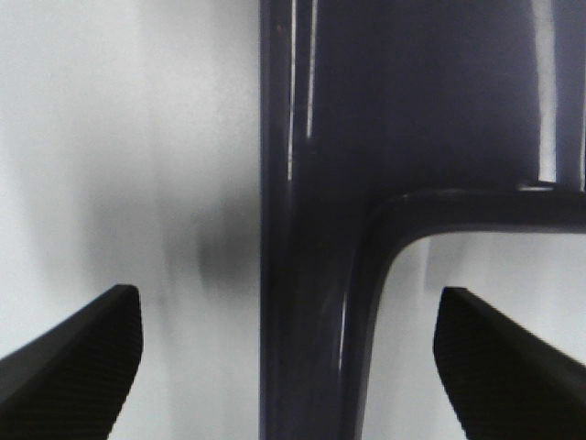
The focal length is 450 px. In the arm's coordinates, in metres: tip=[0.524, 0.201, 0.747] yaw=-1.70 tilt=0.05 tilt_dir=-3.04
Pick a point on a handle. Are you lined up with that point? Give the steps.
Handle: pixel (307, 276)
Spot straight below the gripper: (289, 286)
Gap right in the image ≈ 0.005 m
Gap up in the image ≈ 0.004 m
Image right, in the arm's axes = (cos(yaw), sin(yaw)) = (cos(-1.70), sin(-1.70)) = (-0.129, -0.992)
Image up, in the arm's axes = (-sin(yaw), cos(yaw)) = (0.992, -0.129)
Move = gap right × image right + gap up × image up = 0.005 × (-0.129, -0.992) + 0.004 × (0.992, -0.129) = (0.003, -0.005) m
New position = tip + move = (0.524, 0.201) + (0.003, -0.005) = (0.527, 0.196) m
Length of the move = √(0.003² + (-0.005)²) = 0.006 m
Lined up (within 0.02 m)? 0.006 < 0.02, so yes
